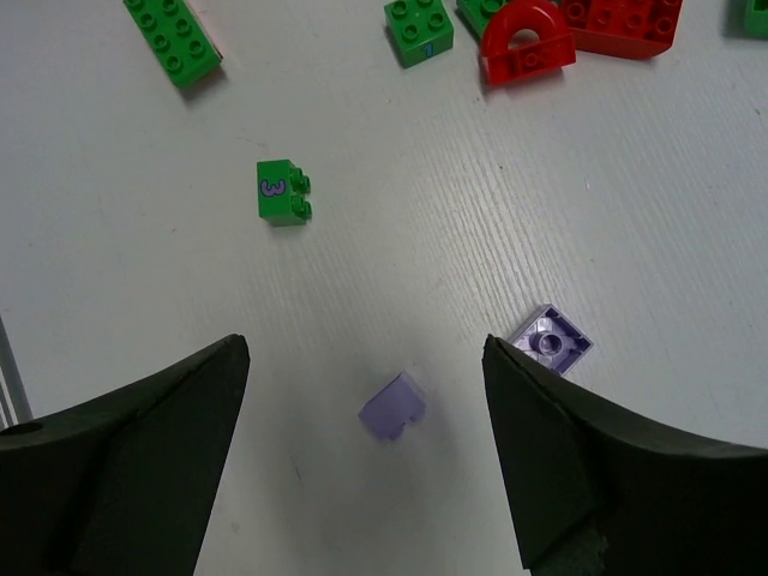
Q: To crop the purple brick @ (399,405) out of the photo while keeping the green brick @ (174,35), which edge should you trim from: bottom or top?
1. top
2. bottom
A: 2
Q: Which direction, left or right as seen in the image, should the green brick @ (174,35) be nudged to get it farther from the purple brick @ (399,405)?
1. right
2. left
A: 2
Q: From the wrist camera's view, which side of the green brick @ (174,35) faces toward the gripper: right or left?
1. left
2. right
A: 2
